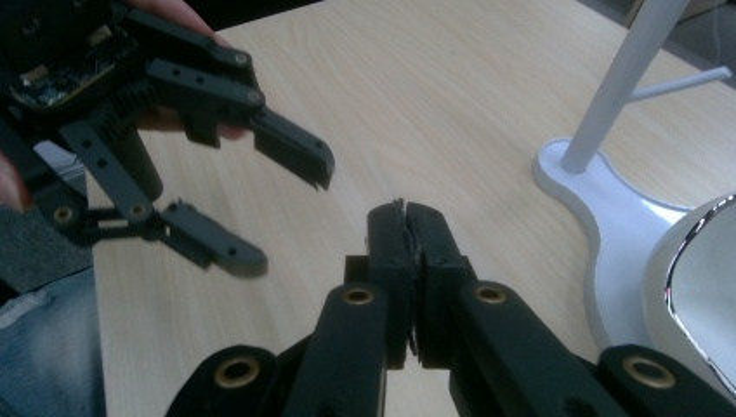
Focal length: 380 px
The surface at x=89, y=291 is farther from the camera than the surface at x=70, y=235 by 20.3 centimetres.
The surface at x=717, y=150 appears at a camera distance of 33.0 centimetres.
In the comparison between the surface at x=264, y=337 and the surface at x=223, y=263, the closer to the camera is the surface at x=223, y=263.
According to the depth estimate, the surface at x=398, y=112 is 37.3 centimetres from the camera.
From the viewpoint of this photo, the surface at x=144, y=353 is 24.7 centimetres away.
